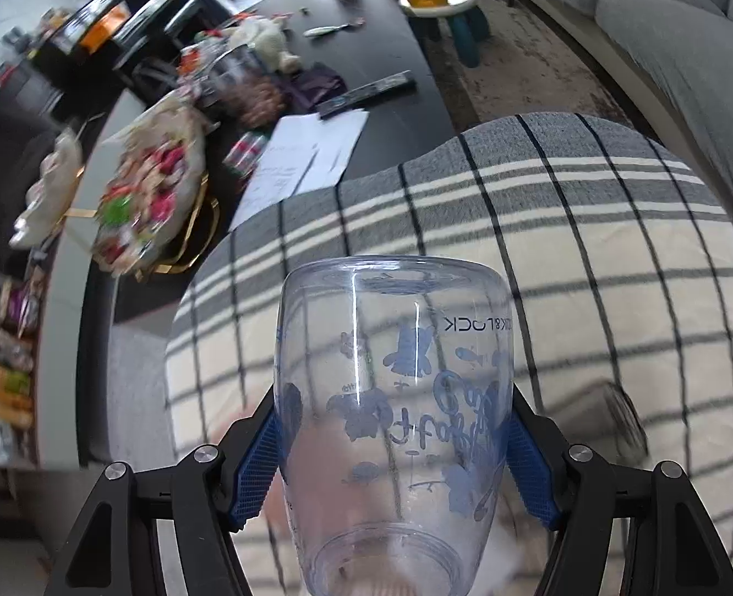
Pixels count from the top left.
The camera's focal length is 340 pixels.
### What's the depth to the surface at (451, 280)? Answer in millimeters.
I'd estimate 85mm.

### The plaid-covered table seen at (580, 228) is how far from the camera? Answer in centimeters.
21.9cm.

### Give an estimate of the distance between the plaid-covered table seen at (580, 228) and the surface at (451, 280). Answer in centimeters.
Somewhere around 20.0cm.

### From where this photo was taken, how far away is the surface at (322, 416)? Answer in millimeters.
Estimated at 82mm.

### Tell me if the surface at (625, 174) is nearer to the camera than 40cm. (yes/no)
Yes

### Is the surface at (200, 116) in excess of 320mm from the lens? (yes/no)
Yes

